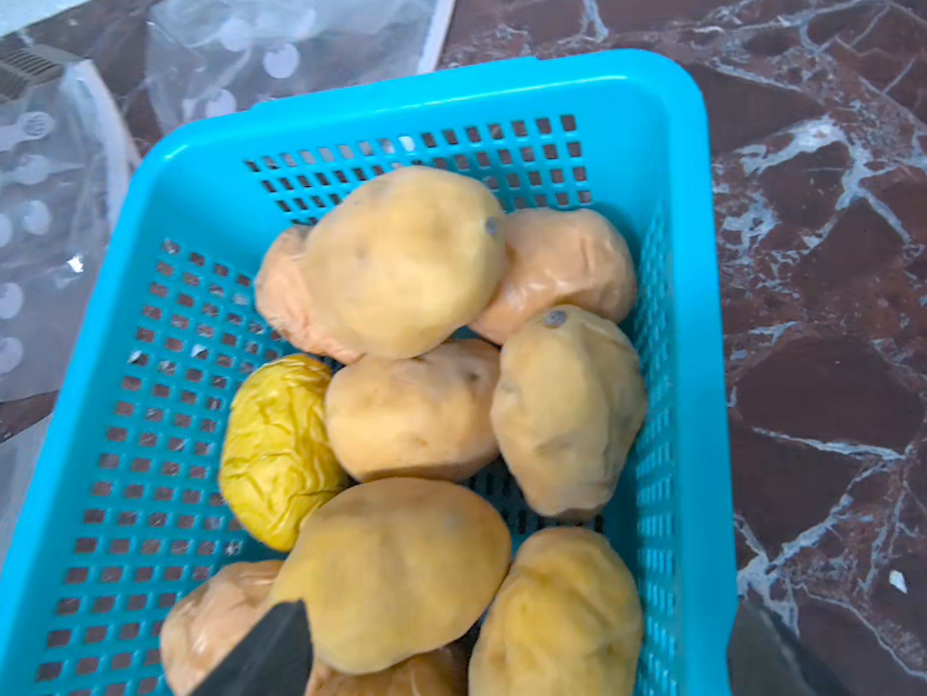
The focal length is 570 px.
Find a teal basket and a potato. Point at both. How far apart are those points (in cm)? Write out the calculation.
Teal basket: pixel (585, 130), depth ≈ 24.1 cm
Potato: pixel (563, 628), depth ≈ 19.2 cm
Gap in the image plane ≈ 17.2 cm
Depth gap = 24.1 - 19.2 = 4.9 cm
Straight-line distance = sqrt(gap in the image plane^2 + depth gap^2) = sqrt(17.2^2 + 4.9^2) = 17.9 cm
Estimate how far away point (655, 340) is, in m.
0.220
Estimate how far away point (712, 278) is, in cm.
17.9
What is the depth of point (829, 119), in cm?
29.8
